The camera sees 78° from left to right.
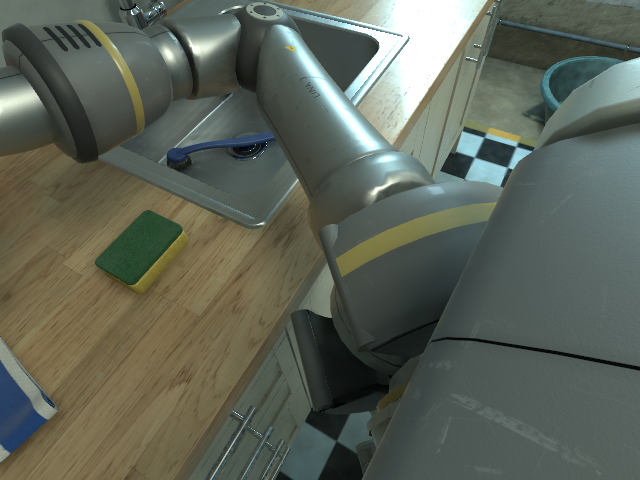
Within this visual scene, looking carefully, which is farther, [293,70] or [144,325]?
[144,325]

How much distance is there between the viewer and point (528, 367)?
82 mm

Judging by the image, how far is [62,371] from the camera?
43.8 centimetres

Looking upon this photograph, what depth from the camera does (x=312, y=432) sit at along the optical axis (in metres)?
1.22

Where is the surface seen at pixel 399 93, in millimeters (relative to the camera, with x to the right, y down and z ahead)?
(136, -251, 683)

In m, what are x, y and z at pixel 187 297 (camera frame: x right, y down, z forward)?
(-0.160, 0.070, 0.482)

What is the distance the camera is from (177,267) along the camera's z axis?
507 mm

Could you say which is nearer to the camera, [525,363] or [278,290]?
[525,363]

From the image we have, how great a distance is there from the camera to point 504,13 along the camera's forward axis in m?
2.08

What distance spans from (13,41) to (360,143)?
0.28 metres

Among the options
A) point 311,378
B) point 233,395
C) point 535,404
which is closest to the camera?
point 535,404

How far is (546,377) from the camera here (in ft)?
0.26

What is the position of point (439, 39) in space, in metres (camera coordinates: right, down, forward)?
(0.232, -0.388, 0.771)

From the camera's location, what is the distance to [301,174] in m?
0.35

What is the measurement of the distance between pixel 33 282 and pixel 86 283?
0.07 meters

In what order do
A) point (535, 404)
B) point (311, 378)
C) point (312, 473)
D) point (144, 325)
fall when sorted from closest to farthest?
point (535, 404), point (311, 378), point (144, 325), point (312, 473)

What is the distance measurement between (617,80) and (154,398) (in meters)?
0.45

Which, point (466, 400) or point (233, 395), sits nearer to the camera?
point (466, 400)

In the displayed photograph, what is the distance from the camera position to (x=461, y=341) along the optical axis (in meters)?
0.10

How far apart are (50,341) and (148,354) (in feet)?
0.40

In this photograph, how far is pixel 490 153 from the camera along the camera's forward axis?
184.8cm

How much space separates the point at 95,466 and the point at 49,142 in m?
0.31

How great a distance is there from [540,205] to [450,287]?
80mm
